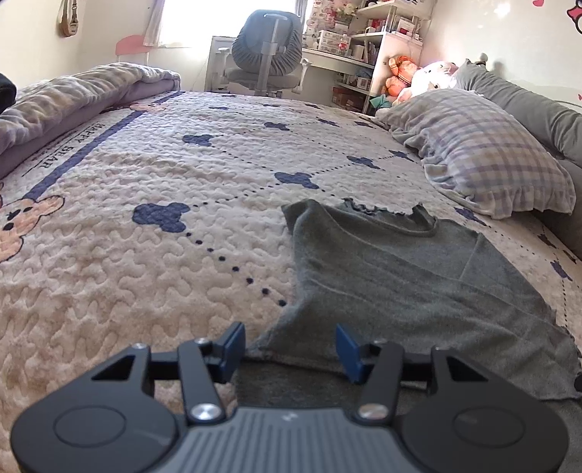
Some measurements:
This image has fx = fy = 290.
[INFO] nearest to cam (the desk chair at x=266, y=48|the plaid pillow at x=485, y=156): the plaid pillow
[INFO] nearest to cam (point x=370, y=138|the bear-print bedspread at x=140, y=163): the bear-print bedspread at x=140, y=163
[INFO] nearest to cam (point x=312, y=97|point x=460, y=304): point x=460, y=304
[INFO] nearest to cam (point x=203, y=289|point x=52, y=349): point x=52, y=349
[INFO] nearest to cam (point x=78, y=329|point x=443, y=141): point x=78, y=329
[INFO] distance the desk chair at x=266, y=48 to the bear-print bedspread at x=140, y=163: 129cm
